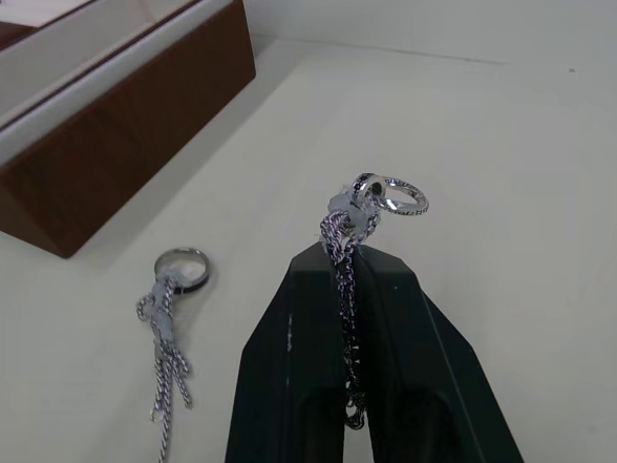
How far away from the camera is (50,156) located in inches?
6.62

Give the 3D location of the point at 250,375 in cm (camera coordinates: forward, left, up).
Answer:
(6.4, 0.9, -2.2)

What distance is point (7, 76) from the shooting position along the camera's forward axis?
0.211 m

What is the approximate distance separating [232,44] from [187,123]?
6.4cm

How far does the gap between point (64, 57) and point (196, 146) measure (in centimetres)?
9.3

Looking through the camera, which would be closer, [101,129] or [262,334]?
[262,334]

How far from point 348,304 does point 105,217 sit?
160mm

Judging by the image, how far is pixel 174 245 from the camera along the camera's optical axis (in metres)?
0.185

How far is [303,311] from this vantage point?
0.068 m

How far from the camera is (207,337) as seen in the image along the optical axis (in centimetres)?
15.2

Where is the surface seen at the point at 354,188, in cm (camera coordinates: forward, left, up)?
(9.9, -1.1, 1.0)

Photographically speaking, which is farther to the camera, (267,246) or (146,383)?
(267,246)

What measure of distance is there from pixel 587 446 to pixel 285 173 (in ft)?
0.526

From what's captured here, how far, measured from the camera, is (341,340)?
64 millimetres

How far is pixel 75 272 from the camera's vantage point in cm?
17.6

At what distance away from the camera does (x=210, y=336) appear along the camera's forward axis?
15.2 cm

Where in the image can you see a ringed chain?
(367, 205)
